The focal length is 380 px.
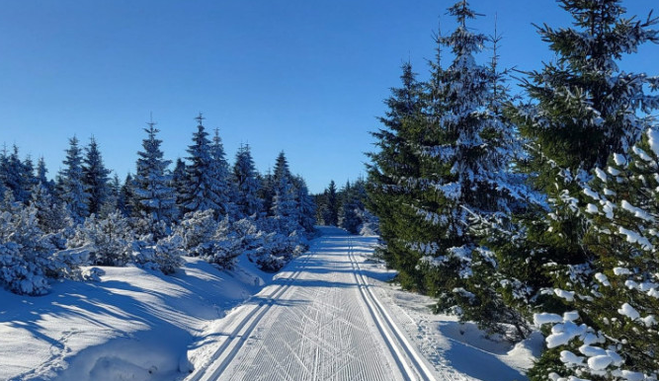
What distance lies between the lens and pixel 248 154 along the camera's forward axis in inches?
1679

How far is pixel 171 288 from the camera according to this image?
12821 mm

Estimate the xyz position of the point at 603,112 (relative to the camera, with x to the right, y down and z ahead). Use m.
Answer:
(4.51, -1.30, 6.38)

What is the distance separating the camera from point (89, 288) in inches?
422

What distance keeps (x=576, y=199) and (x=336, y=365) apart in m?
5.09

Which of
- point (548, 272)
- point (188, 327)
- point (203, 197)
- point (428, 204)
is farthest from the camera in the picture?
point (203, 197)

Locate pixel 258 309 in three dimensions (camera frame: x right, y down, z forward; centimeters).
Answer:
(-227, 378, 1208)

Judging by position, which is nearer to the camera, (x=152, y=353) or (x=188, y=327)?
(x=152, y=353)

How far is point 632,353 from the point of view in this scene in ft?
12.5

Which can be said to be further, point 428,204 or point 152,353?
point 428,204

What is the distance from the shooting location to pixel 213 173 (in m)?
32.4

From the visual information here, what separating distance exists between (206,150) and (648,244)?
3213 centimetres

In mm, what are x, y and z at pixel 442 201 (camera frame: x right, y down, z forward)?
(3292, 331, 11258)

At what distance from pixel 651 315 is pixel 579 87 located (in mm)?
4039

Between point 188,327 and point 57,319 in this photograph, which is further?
point 188,327

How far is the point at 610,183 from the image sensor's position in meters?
3.90

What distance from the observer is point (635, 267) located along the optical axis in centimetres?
402

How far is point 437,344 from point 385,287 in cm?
882

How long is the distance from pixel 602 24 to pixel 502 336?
821cm

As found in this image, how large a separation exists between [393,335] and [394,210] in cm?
654

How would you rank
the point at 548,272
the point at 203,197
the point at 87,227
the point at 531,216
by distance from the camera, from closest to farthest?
the point at 548,272 < the point at 531,216 < the point at 87,227 < the point at 203,197

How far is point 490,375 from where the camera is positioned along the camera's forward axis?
25.6ft

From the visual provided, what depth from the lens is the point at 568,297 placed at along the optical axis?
377cm
